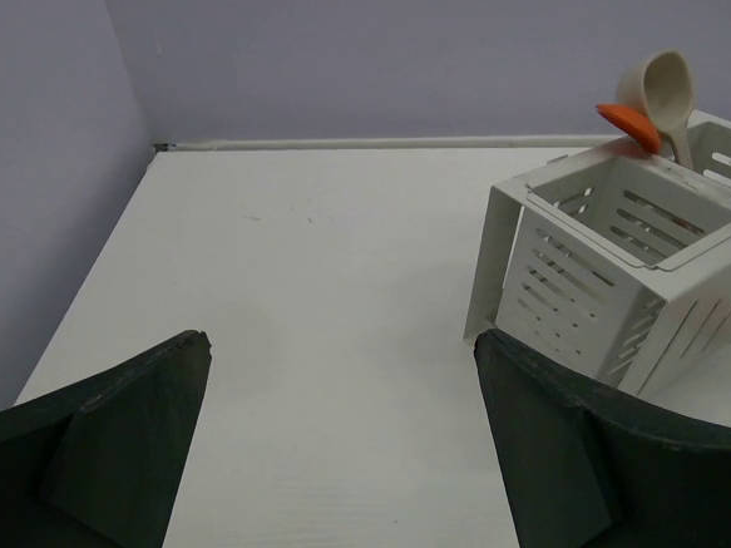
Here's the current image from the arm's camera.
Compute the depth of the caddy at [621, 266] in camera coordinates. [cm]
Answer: 21.8 centimetres.
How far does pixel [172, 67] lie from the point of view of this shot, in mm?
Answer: 550 millimetres.
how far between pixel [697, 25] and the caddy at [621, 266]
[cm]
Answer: 48.3 centimetres.
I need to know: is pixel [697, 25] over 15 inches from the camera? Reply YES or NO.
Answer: YES.
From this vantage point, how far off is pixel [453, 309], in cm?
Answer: 37.7 centimetres.
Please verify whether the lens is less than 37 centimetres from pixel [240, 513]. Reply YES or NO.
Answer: YES.
